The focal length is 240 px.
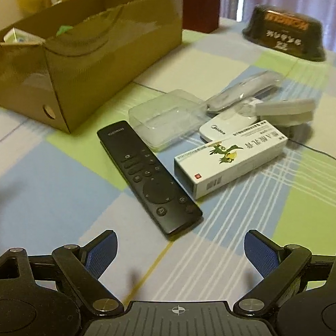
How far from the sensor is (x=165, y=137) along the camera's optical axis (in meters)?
0.291

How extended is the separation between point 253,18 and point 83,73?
43.5cm

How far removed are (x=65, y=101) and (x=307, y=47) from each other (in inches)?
19.70

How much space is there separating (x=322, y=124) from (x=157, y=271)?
0.988 feet

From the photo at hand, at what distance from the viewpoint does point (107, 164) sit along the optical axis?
0.877ft

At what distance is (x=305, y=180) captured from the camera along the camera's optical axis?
0.244 m

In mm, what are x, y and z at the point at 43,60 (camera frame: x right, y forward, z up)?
(-134, 225, 116)

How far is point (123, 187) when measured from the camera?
24.7 cm

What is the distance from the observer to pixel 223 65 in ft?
1.379

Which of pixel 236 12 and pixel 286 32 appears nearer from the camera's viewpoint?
pixel 286 32

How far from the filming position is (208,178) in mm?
219

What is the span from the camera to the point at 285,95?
1.159ft

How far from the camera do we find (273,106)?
0.264 meters

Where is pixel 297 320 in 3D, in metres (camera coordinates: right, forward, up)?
(0.031, 0.045, -0.036)

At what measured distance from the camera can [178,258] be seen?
0.195m

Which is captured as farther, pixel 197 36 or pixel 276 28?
pixel 197 36

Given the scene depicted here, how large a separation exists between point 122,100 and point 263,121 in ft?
0.656

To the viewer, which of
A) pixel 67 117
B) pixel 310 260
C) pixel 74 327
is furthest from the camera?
pixel 67 117

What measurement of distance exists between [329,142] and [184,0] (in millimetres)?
460

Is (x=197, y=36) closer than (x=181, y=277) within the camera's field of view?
No

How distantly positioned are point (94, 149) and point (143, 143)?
0.064 metres

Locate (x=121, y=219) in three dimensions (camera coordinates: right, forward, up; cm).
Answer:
(-4.2, 22.2, -4.7)

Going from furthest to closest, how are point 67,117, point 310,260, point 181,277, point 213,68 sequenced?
1. point 213,68
2. point 67,117
3. point 181,277
4. point 310,260
